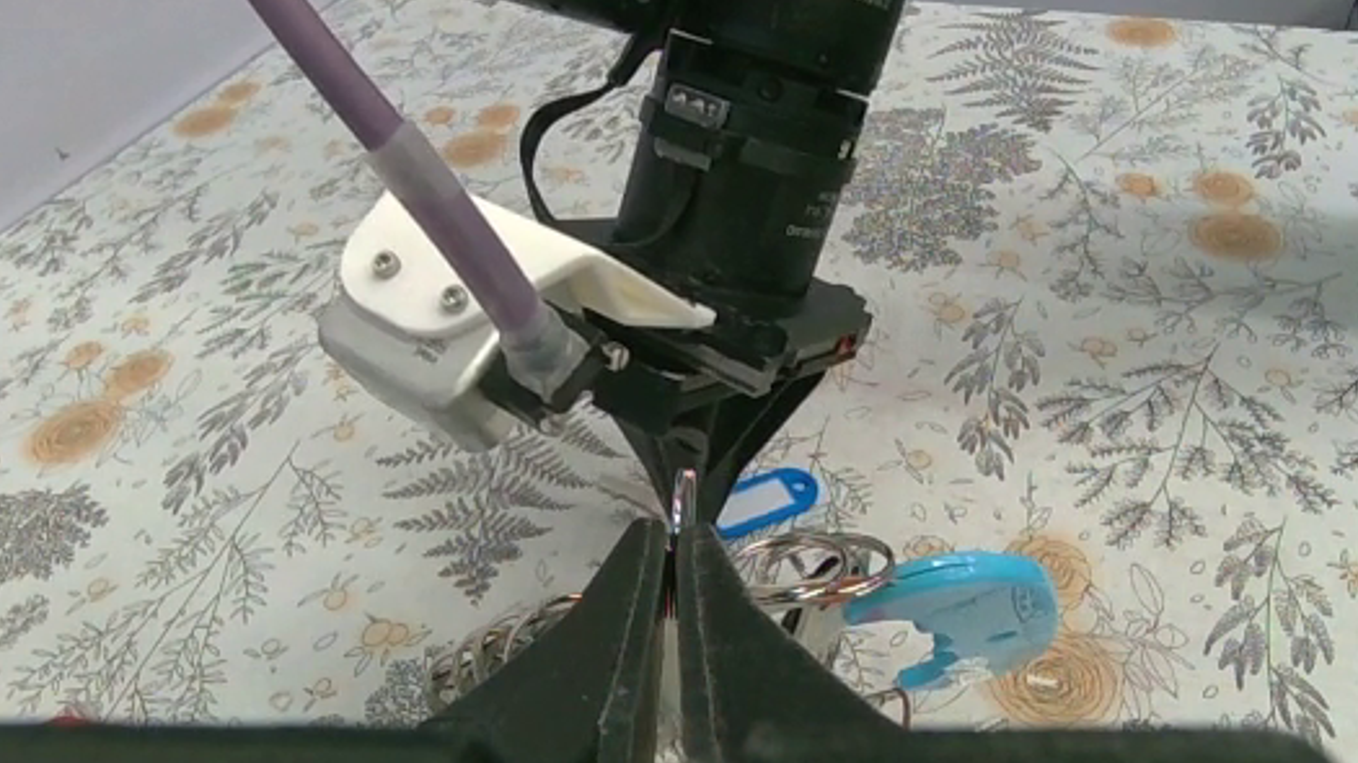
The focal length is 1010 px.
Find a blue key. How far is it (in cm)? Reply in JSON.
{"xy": [766, 497], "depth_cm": 35.8}
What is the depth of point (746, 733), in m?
0.07
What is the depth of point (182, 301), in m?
0.51
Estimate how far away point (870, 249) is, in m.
0.48
